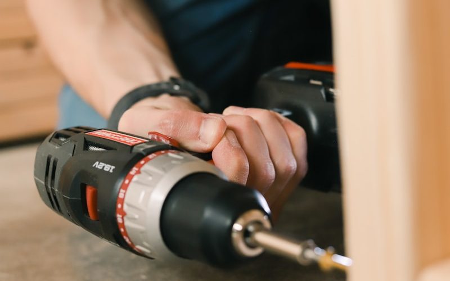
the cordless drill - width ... 8 cm.
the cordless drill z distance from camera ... 57 cm.
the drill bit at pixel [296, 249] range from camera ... 51 cm.
